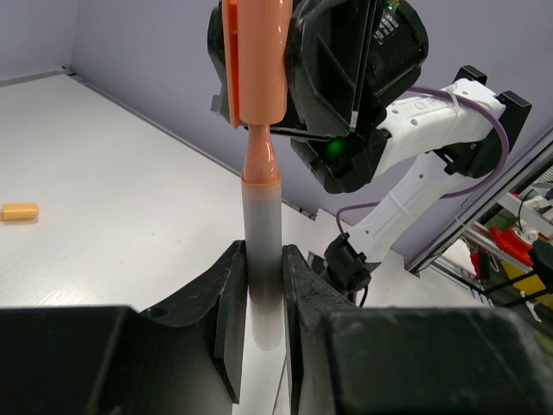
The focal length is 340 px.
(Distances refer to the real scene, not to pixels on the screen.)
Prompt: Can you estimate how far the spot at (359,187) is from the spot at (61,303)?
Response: Estimated: 38.7 centimeters.

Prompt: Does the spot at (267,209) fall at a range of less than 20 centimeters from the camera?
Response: yes

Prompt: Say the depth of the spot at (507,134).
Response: I'd say 40.1 centimeters.

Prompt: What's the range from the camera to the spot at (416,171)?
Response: It's roughly 49.1 centimeters from the lens.

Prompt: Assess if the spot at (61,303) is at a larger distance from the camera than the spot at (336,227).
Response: no

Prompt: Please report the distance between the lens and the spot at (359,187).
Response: That's 31.8 centimeters.

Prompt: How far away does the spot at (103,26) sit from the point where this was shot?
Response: Somewhere near 79.2 centimeters.

